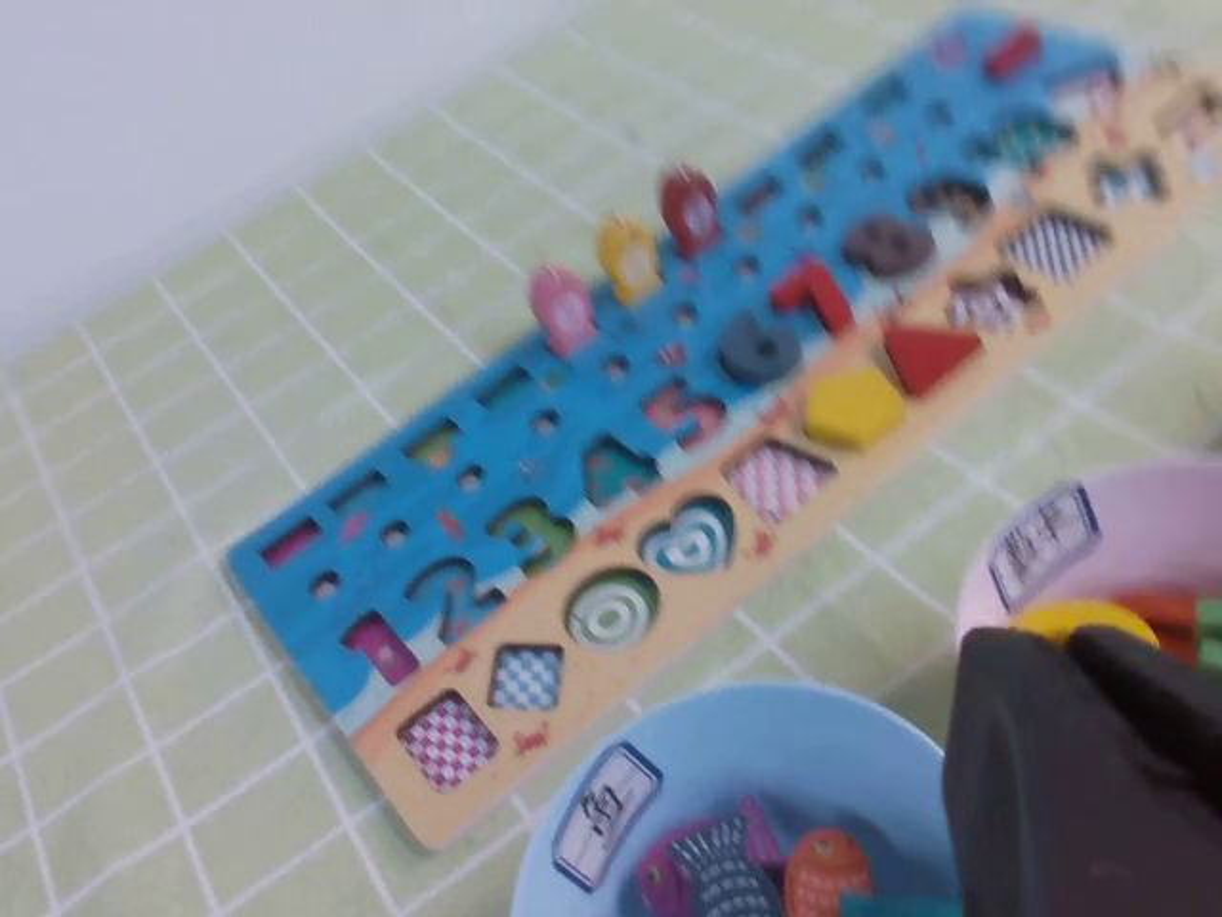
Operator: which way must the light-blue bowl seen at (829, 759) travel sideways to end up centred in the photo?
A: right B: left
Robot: B: left
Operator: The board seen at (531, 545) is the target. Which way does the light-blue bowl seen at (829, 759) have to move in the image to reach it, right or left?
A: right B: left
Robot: B: left
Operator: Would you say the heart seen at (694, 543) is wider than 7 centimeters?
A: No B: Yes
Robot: A: No
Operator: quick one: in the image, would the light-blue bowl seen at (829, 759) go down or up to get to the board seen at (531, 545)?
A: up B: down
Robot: A: up
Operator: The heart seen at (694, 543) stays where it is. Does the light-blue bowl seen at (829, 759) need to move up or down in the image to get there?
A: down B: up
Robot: B: up
